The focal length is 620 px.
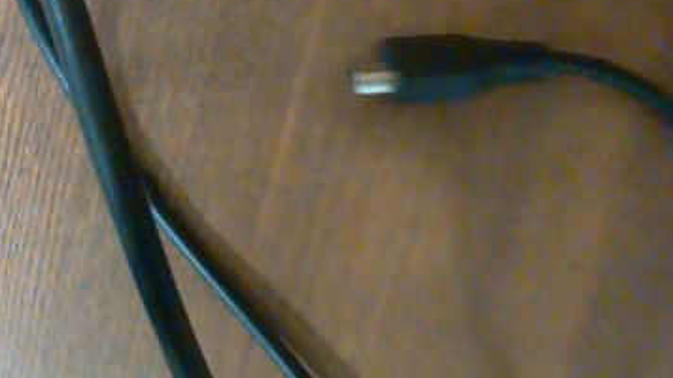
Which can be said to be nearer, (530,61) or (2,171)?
(2,171)

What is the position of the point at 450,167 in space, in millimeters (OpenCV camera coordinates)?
(32, -6, 184)

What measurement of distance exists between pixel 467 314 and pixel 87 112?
0.407ft

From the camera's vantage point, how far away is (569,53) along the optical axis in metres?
0.187

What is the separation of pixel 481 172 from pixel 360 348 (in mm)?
62

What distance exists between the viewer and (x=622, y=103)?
0.191 meters

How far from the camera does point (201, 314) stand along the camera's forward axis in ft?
0.570

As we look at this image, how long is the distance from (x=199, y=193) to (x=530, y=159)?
0.316ft

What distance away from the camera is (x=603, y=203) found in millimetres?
191

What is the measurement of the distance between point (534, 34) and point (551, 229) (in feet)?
0.185

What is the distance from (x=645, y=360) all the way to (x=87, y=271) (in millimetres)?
167

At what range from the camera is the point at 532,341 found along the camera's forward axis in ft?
0.622

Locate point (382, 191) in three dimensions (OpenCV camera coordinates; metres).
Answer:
(0.013, 0.001, 0.181)

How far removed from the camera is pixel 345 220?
0.589 feet

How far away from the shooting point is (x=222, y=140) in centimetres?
17.3

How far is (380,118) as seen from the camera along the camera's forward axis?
180mm

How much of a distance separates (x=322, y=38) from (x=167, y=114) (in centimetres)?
4.9

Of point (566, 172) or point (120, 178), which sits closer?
point (120, 178)

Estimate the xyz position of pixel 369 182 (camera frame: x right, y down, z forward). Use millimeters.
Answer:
(9, -2, 180)

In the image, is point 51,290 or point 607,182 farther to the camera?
point 607,182

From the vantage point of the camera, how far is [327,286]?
179 mm
